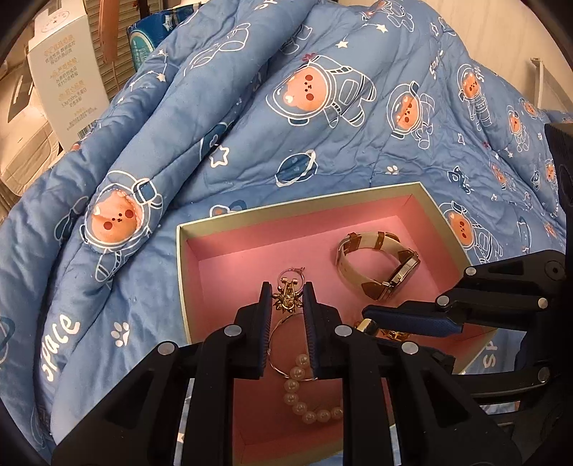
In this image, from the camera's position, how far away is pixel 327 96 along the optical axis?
17.5cm

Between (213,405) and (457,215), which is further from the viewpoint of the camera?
(457,215)

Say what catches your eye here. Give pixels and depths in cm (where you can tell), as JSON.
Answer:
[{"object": "pink-lined box", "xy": [358, 202], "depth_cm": 16.4}, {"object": "gold charm", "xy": [286, 299]}]

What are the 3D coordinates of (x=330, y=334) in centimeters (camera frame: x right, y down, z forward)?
(1.8, 4.0, 7.8)

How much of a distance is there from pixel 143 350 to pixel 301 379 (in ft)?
0.363

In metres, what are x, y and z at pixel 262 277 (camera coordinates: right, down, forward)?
(-0.017, 0.034, 0.160)

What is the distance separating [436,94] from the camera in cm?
21.9

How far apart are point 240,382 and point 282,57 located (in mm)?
329

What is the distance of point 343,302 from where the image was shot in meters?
0.155

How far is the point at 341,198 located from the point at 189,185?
13.5cm

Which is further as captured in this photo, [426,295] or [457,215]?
[457,215]

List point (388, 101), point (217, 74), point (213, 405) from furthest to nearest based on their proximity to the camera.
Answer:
point (388, 101) > point (217, 74) > point (213, 405)

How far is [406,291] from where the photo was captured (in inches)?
6.37

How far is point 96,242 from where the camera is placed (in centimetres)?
11.7

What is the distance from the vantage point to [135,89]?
0.158m

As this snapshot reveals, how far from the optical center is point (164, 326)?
0.127 m

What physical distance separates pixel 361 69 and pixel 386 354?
0.757 feet

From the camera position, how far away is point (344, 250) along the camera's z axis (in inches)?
6.62
